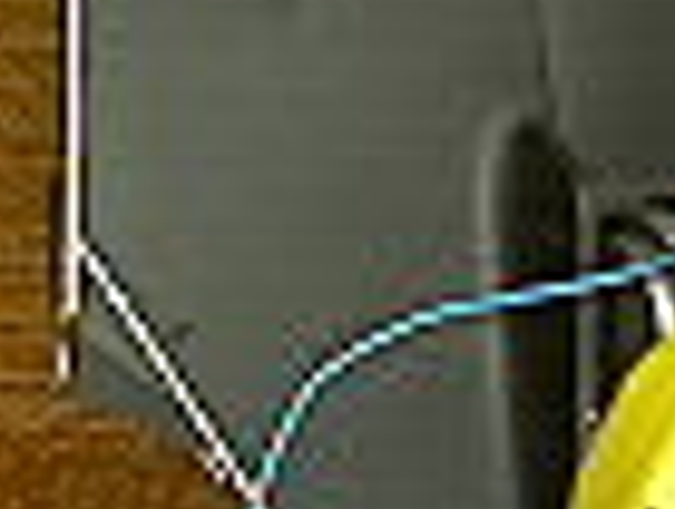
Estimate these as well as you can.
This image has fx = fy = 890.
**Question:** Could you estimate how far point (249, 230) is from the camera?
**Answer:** About 16.4 inches.

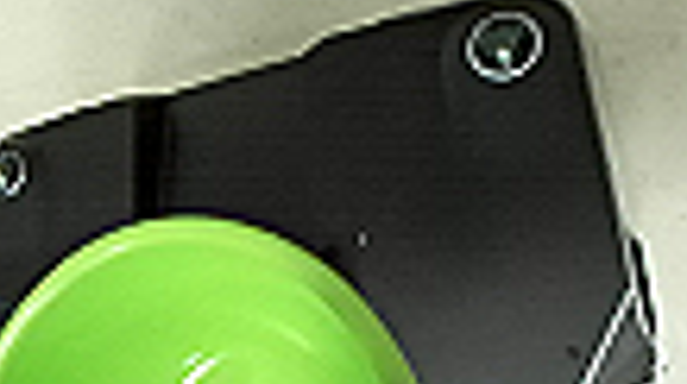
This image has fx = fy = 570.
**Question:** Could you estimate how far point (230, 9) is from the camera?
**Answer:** About 34.3 inches.

